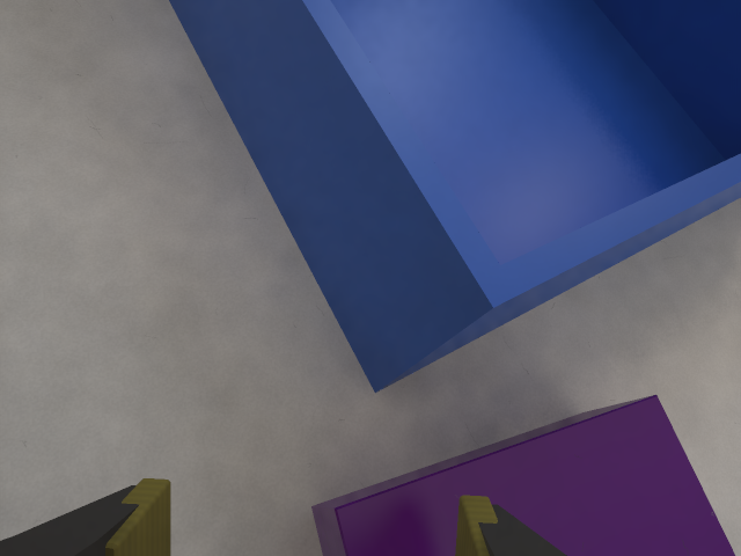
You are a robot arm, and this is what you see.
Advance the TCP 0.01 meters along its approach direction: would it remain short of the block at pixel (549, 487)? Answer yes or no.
Yes
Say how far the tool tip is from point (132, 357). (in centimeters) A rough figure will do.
8 centimeters
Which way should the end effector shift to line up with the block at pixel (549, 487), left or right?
Right
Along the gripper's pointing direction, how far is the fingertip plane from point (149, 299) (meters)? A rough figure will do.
0.06 meters
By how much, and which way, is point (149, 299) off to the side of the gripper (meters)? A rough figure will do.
0.06 meters to the left
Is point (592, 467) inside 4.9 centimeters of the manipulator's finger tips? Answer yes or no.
No
